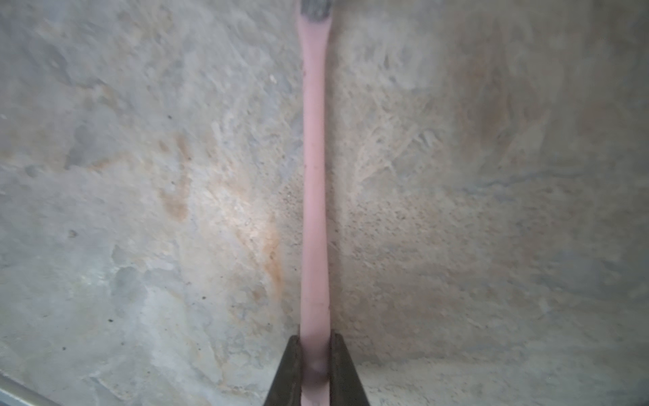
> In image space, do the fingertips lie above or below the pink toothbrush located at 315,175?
In the photo, the fingertips are below the pink toothbrush located at 315,175.
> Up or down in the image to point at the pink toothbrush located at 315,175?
Pointing the TCP at the pink toothbrush located at 315,175 means moving it in the image up.
